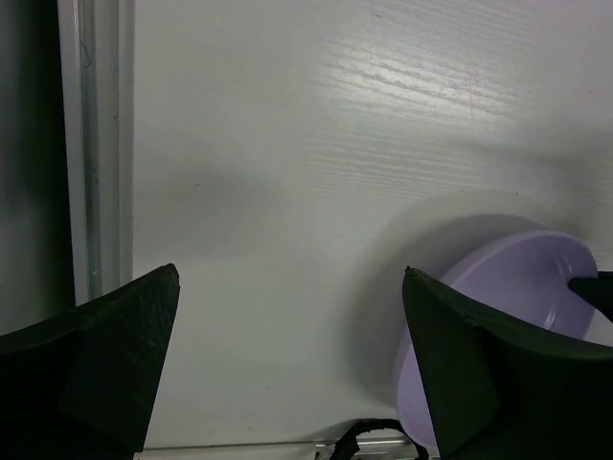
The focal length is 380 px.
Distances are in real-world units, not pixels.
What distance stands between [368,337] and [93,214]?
222 mm

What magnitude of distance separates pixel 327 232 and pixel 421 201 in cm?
7.0

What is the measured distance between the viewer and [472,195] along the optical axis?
0.880 ft

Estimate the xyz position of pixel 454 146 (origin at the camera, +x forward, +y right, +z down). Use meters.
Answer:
(0.250, 0.097, -0.056)

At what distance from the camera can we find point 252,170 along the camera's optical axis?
0.755 feet

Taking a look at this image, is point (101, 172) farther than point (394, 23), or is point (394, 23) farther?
point (101, 172)

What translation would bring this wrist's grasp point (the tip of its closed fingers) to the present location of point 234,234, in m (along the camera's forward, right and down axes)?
(0.096, -0.043, -0.016)

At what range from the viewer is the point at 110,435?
0.314 feet

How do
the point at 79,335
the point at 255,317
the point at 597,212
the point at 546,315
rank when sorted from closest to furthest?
the point at 79,335 < the point at 255,317 < the point at 597,212 < the point at 546,315

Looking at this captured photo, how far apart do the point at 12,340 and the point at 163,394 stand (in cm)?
24.1

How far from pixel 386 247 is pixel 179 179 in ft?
0.485

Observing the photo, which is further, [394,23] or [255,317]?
[255,317]

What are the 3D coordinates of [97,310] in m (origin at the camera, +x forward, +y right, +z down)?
(0.097, -0.055, 0.021)

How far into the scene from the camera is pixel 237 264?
0.833 ft

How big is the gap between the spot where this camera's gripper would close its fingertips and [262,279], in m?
0.117

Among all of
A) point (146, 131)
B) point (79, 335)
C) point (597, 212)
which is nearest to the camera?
point (79, 335)

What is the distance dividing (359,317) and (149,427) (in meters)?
0.190

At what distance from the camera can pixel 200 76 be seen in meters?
0.204

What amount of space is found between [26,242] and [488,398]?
291 mm

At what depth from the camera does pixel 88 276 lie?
267 millimetres

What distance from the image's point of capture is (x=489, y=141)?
0.832ft

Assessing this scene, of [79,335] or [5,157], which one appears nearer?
[79,335]

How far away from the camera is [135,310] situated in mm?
109

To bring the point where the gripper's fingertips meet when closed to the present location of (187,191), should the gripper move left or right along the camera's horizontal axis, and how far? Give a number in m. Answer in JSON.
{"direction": "left", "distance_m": 0.068}

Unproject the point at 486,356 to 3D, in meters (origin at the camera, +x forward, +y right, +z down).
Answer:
(0.081, 0.038, 0.027)

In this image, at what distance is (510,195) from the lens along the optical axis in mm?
275

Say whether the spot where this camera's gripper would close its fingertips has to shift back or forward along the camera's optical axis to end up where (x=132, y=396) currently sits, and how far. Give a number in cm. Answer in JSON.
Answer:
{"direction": "back", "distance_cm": 4.2}
